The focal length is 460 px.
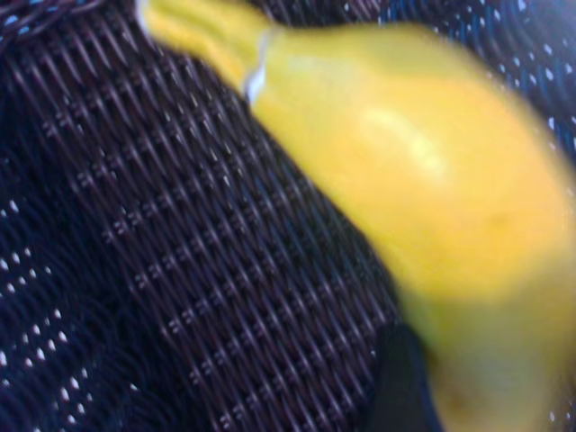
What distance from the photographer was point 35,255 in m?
0.20

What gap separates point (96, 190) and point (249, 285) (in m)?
0.08

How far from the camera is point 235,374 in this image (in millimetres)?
217

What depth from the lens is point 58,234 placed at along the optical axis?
201mm

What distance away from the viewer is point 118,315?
20.6 centimetres

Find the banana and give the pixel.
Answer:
[423,162]

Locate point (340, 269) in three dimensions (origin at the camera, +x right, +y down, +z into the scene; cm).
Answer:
(2.5, 3.2, 23.0)

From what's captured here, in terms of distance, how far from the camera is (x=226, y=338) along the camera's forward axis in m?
0.22

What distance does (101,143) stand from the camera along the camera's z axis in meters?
0.21

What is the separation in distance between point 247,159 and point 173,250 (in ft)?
0.18

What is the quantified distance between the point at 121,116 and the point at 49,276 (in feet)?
0.25

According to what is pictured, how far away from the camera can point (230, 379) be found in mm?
217

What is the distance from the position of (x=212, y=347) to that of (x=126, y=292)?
4.7cm

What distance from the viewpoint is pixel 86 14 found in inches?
8.04

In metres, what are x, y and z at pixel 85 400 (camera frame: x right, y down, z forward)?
(-0.089, 0.084, 0.201)
